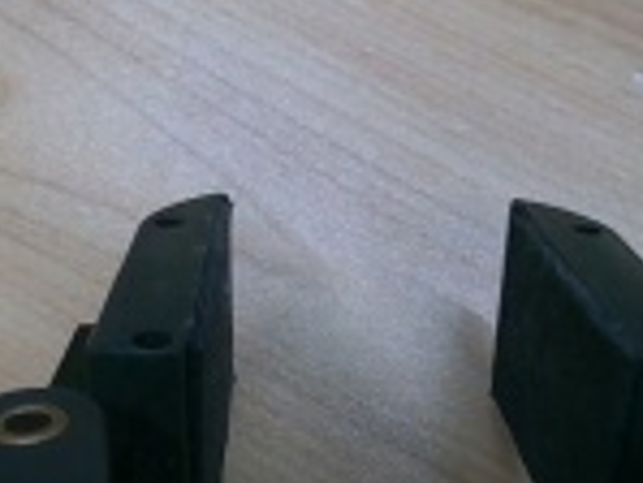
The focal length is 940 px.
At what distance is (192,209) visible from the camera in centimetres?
9.1

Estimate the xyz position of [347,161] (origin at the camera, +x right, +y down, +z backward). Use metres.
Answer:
(0.003, -0.010, -0.123)

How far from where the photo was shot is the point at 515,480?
107 mm

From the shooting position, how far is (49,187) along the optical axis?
0.120m

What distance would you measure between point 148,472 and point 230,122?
0.063 m

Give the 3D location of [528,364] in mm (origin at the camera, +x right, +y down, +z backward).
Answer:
(19, 11, -87)

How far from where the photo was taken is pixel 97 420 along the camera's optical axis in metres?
0.067

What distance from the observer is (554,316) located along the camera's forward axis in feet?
0.266

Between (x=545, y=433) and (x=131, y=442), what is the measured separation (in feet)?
0.120

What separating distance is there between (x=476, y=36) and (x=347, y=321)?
0.046 meters

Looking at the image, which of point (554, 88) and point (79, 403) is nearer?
point (79, 403)

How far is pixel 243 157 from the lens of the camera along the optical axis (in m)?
0.123

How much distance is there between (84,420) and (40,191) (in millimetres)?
59

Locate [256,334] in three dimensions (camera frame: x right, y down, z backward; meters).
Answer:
(-0.008, 0.011, -0.113)

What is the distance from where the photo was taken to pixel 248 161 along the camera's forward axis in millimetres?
123

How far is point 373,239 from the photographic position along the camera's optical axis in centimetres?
11.9

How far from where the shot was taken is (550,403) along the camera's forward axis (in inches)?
3.25

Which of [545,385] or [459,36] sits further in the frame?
[459,36]

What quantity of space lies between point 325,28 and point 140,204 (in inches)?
1.45

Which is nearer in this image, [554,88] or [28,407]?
[28,407]
